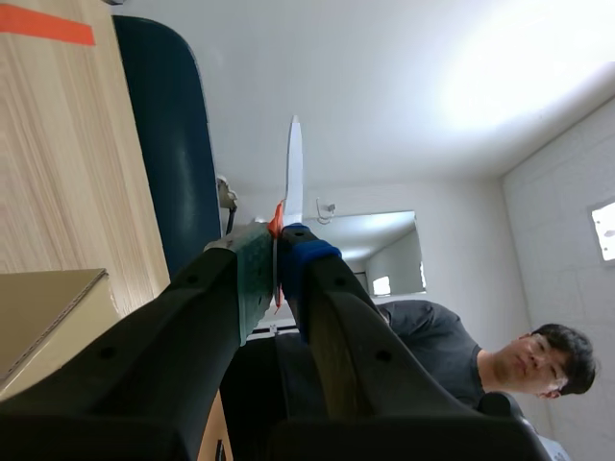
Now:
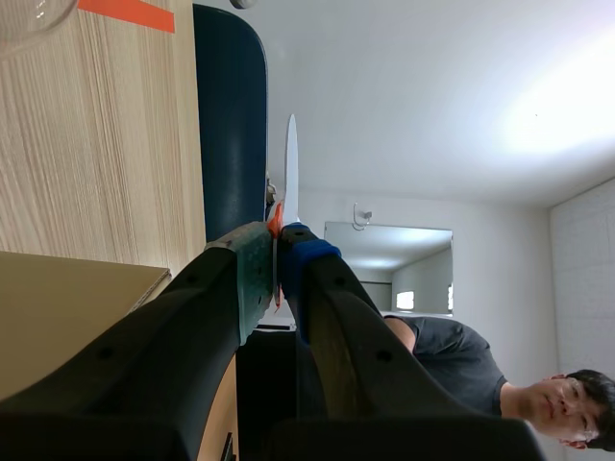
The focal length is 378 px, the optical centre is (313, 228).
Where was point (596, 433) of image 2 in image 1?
[565, 380]
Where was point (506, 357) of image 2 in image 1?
[482, 324]
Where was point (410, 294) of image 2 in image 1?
[385, 279]
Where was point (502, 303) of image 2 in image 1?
[470, 273]
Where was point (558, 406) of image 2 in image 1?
[529, 362]
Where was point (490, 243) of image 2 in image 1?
[452, 218]
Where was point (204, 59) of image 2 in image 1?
[132, 69]
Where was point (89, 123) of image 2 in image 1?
[13, 143]
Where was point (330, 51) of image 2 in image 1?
[267, 50]
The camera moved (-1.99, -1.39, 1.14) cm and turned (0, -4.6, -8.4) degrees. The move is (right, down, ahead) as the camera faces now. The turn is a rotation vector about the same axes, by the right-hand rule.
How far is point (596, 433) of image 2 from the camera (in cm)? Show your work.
In image 1: (565, 380)
Lens distortion: small
Without the rotation = (565, 380) rotated by (0, 4.6, 8.4) degrees = (584, 428)
Parallax in x = 584 − 596 = -12 px
Pixels from centre = 584 − 313 = 271 px
Depth = (focal length × move right − pixels from centre × move ahead) / parallax = (378 × (-1.99) − 271 × 1.14) / (-12) = (-752.22 − 308.94) / (-12) = -1061.16 / (-12) = 88.4 cm
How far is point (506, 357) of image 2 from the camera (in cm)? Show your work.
In image 1: (482, 324)
Lens distortion: small
Without the rotation = (482, 324) rotated by (0, 4.6, 8.4) degrees = (503, 355)
Parallax in x = 503 − 506 = -3 px, too small to triangulate
Depth by eye ≈ 232.5 cm
